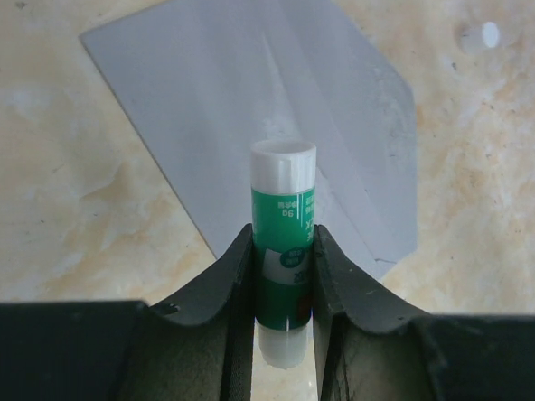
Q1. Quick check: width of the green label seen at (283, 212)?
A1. 0.6 in

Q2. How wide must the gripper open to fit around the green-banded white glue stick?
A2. 0.7 in

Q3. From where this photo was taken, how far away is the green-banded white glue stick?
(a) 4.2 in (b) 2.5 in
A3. a

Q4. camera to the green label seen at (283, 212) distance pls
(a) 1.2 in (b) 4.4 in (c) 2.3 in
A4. b

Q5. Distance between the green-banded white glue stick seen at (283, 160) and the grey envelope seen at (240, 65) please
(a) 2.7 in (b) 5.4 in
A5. b

